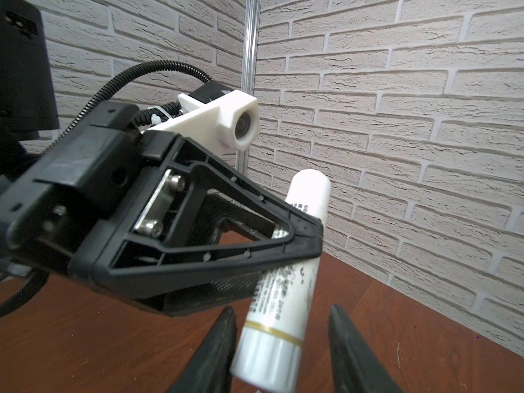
**Question:** How far into the scene is the white glue stick at (266, 362), counting from the camera in metres? Format: JSON
**Answer:** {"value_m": 0.075}

**Question:** How far do the fingertips need to slide left or right to match up with the white glue stick at (266, 362) in metres? Format: JSON Count right as positive.
**Answer:** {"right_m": -0.005}

